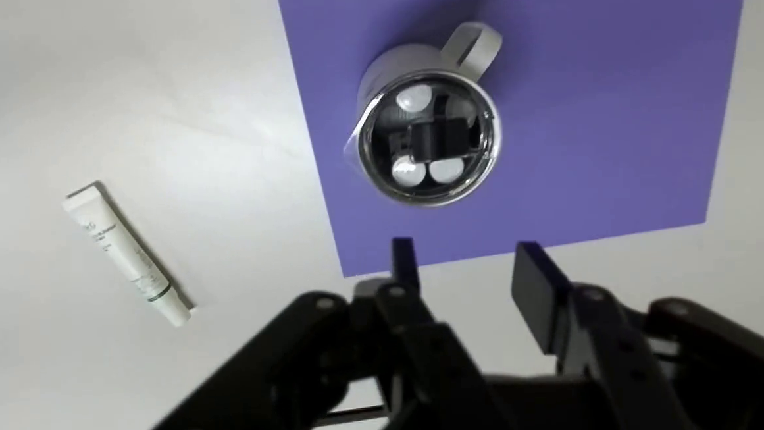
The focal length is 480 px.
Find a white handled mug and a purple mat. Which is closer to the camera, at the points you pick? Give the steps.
White handled mug: pixel (425, 114), depth ≈ 29.4 cm
Purple mat: pixel (587, 149), depth ≈ 39.3 cm
Depths: 29.4 < 39.3
Closer: white handled mug
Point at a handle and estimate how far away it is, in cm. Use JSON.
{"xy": [482, 53], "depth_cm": 27.9}
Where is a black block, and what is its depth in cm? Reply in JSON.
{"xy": [439, 140], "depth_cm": 28.4}
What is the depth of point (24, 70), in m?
0.350
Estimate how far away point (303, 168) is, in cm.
39.6
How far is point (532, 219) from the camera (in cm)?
42.3
